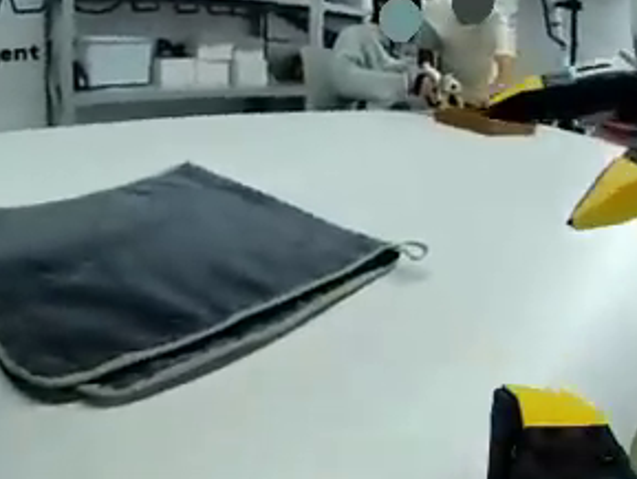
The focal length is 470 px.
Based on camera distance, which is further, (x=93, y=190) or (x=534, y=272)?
(x=93, y=190)

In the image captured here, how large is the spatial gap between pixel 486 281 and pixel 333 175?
0.383 meters

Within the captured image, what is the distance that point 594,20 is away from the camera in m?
4.922

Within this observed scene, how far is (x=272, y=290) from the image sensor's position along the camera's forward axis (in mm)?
377

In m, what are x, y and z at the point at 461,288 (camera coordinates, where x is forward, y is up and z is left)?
(0.448, -0.049, -0.143)

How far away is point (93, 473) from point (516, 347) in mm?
318

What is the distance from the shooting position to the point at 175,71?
8.053 feet

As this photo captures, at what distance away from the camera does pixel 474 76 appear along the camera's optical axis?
1.906 meters

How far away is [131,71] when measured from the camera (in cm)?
227.2

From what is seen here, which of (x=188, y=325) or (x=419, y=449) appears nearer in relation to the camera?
(x=419, y=449)

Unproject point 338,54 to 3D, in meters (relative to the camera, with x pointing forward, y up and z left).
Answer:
(1.878, 0.776, -0.106)

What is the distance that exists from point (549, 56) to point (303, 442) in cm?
626.4

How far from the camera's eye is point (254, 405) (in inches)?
10.72

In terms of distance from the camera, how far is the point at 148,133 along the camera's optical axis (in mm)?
977

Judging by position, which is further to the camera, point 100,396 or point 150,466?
point 100,396

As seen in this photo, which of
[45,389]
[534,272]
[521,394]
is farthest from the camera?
[534,272]

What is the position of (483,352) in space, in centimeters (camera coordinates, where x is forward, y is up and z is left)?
(34.9, -9.0, -13.4)

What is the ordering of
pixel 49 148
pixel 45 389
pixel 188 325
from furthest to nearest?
pixel 49 148 > pixel 188 325 > pixel 45 389

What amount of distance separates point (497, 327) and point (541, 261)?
0.608 ft

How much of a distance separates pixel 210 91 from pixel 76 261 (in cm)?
235.4

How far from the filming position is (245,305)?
0.349m

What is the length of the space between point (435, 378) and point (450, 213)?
15.10 inches

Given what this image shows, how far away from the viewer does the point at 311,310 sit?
14.57 inches
